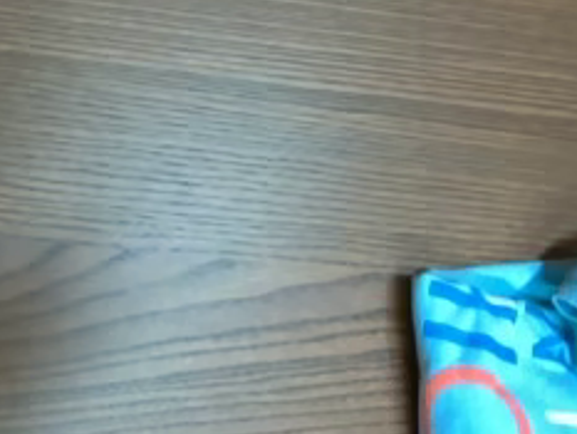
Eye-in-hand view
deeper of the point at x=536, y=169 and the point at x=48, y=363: The point at x=536, y=169
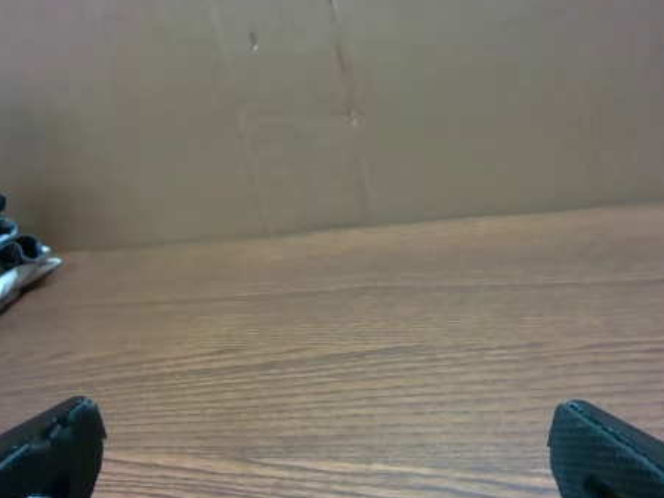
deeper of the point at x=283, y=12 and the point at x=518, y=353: The point at x=283, y=12
